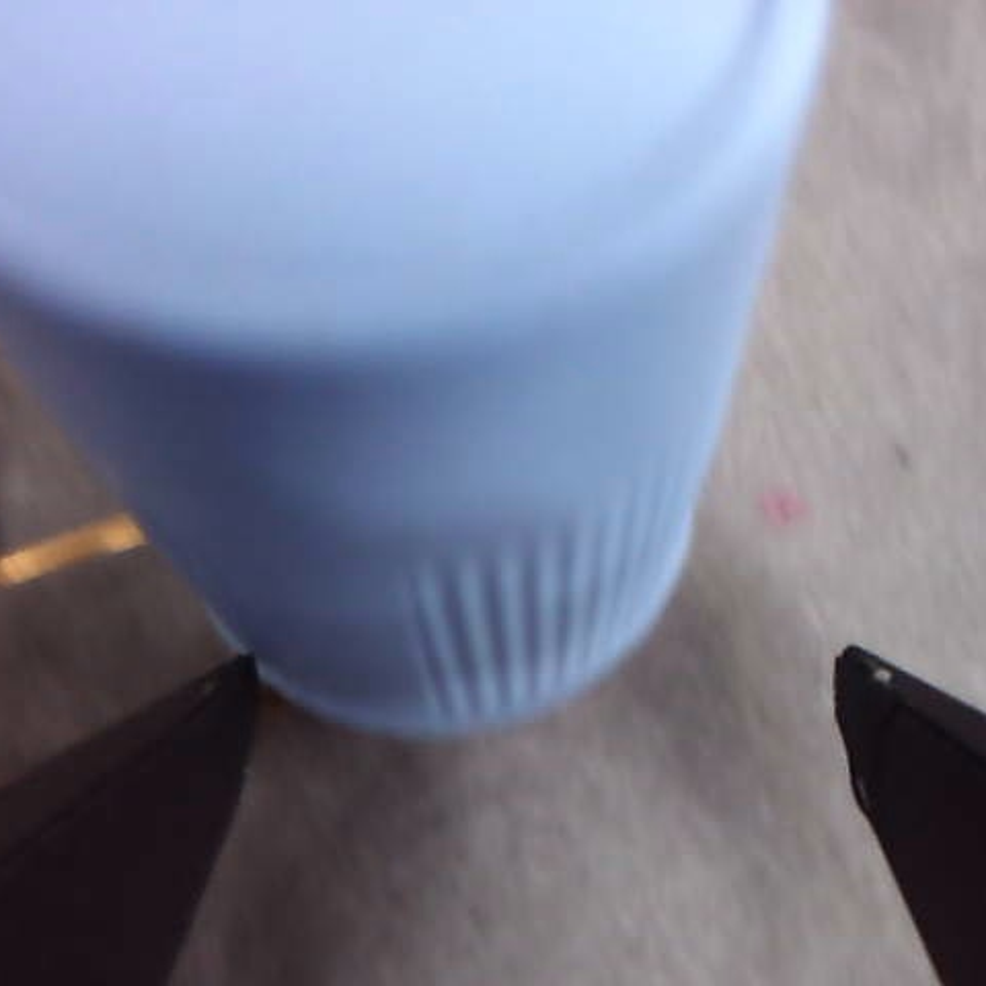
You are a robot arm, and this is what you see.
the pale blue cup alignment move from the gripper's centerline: left by 1.2 cm, up by 6.2 cm
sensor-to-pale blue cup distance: 6.7 cm
